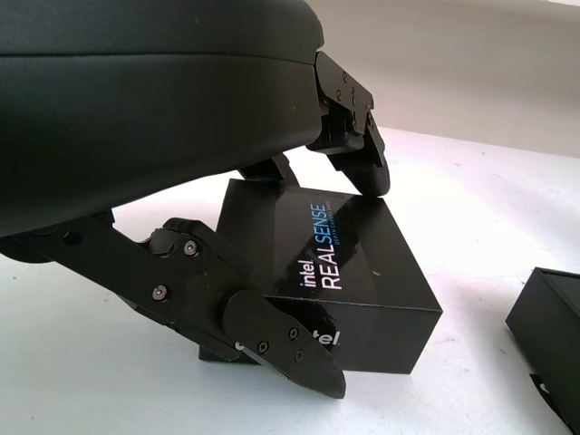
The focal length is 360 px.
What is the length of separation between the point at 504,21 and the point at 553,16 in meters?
0.054

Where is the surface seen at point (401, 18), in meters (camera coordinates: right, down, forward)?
(0.135, -0.237, 0.428)

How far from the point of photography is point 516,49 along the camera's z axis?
17.10 inches

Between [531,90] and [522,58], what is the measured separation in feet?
0.141

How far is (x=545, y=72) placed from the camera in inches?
17.41

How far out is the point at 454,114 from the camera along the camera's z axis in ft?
1.549

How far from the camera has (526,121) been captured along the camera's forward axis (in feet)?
1.538

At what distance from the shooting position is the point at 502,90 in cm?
45.5

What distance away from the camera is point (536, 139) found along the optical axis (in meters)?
0.477

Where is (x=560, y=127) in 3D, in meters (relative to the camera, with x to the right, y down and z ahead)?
(0.360, -0.115, 0.468)

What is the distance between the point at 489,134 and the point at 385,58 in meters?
0.178

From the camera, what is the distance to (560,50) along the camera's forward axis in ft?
1.413

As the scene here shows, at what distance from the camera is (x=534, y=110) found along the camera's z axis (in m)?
0.461

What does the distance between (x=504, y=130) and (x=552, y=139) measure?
0.216 ft

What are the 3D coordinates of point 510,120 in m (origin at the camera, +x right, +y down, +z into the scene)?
(0.295, -0.124, 0.470)

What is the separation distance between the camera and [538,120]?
466 mm
